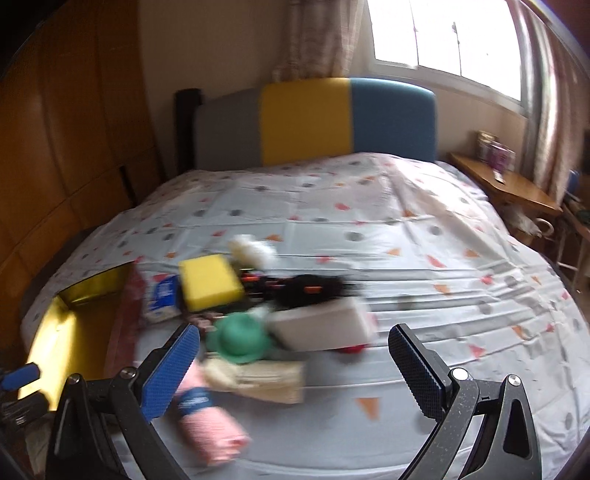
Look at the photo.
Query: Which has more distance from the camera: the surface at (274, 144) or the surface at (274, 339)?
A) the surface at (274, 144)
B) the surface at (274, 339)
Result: A
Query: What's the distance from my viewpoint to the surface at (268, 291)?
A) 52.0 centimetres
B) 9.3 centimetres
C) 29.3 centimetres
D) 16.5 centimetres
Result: C
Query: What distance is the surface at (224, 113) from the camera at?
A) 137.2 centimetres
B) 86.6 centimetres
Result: B
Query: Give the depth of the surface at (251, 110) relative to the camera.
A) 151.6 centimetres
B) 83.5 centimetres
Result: B
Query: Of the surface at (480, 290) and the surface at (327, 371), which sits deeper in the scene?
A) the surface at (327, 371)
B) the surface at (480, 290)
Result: B
